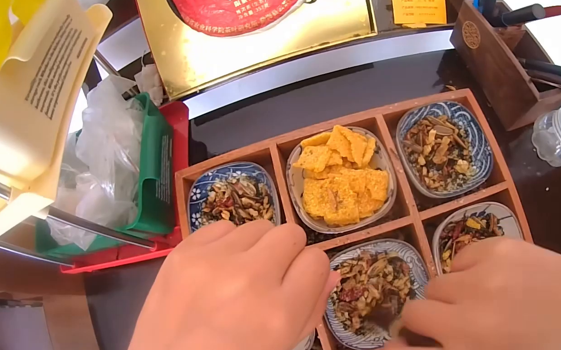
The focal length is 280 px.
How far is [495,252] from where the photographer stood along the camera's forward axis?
8.4 cm

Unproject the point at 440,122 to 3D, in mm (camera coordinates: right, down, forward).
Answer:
(162, -56, 250)

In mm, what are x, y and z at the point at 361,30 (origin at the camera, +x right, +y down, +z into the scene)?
(93, -183, 307)

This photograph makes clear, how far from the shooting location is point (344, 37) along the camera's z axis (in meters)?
0.31

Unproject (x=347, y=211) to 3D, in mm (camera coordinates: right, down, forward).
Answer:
(54, 30, 222)

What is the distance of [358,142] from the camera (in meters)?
0.24

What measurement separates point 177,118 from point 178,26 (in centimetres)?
12.8

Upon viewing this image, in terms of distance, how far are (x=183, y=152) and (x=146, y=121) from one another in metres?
0.07

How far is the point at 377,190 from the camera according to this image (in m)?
0.23

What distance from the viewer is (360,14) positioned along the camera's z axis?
0.963 ft

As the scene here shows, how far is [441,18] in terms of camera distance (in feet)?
1.03

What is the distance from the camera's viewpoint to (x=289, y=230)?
0.418ft

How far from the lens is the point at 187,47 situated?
1.056 ft

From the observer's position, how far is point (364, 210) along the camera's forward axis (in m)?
0.23
